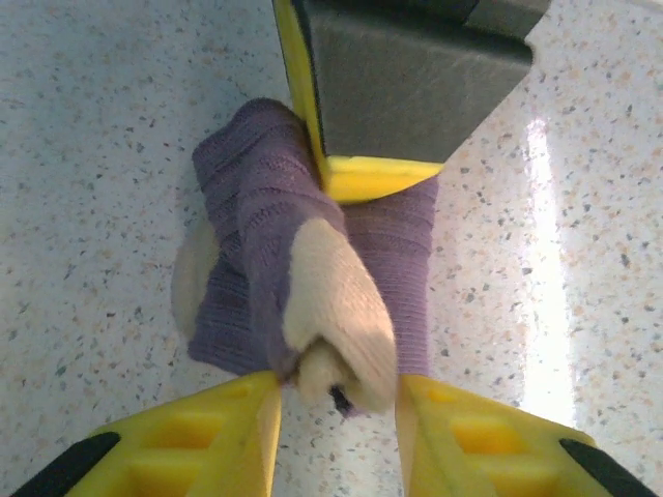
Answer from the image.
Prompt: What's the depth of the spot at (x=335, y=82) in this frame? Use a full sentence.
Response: The estimated depth of the spot at (x=335, y=82) from the camera is 87 mm.

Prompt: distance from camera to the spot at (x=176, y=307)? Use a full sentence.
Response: From where the picture was taken, the spot at (x=176, y=307) is about 163 mm away.

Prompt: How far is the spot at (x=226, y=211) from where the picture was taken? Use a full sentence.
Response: The camera's distance to the spot at (x=226, y=211) comes out to 124 mm.

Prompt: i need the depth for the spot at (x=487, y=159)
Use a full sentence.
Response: From the lens, the spot at (x=487, y=159) is about 164 mm away.

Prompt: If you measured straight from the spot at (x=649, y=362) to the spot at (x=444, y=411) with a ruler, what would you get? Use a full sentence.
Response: The segment joining the spot at (x=649, y=362) and the spot at (x=444, y=411) has a length of 128 mm.

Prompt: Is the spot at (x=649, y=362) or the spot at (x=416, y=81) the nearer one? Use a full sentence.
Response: Between the spot at (x=416, y=81) and the spot at (x=649, y=362), the nearer to the camera turns out to be the spot at (x=416, y=81).

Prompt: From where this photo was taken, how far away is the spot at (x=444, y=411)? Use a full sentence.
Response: The spot at (x=444, y=411) has a depth from the camera of 71 mm.

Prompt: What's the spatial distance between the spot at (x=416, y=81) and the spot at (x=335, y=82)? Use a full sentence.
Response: A straight line from the spot at (x=416, y=81) to the spot at (x=335, y=82) would be 19 mm long.

